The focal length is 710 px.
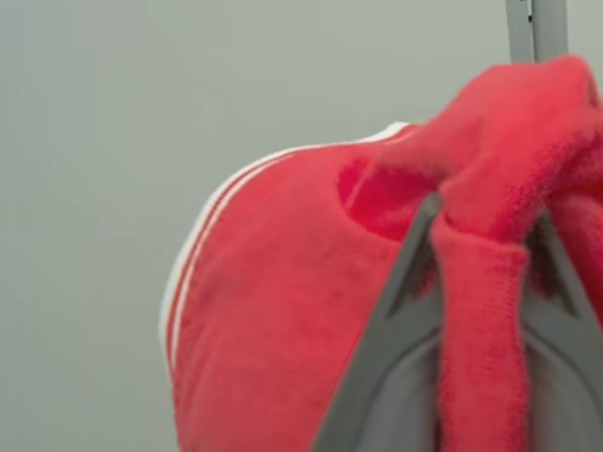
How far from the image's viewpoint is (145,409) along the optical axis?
2.323ft

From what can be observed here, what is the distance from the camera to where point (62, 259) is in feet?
2.072

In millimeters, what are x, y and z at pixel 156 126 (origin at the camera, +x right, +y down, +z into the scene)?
(-115, -83, 618)

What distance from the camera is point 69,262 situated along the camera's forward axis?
63.4 cm

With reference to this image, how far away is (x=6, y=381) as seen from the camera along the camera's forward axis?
2.141 ft

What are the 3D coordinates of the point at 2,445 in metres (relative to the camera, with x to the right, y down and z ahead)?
(-0.247, 0.185, 0.672)

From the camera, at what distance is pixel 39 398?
0.667 m

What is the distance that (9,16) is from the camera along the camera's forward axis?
554mm

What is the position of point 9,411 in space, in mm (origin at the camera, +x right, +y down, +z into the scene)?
(-238, 155, 663)

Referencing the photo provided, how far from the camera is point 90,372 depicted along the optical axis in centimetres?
67.5

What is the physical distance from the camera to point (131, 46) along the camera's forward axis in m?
0.588

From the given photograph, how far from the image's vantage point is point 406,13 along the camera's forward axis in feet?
2.146
